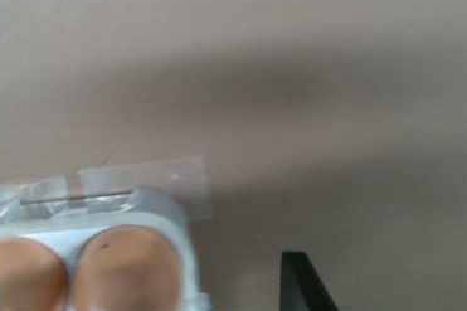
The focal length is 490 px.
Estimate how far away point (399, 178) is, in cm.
22.4
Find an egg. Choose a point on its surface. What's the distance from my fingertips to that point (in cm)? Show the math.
Where the fingertips would meet: at (142, 262), depth ≈ 16.4 cm
Egg: at (127, 281), depth ≈ 17.3 cm
Forward = object depth − fingertip depth = 17.3 − 16.4 = 0.9 cm
Right of the fingertips ≈ -0.6 cm
Down from the fingertips ≈ 1.0 cm
Total distance = √(forward² + right² + down²) = √(0.9² + (-0.6)² + 1.0²) = 1.5 cm
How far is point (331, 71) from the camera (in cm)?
21.6
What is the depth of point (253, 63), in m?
0.215
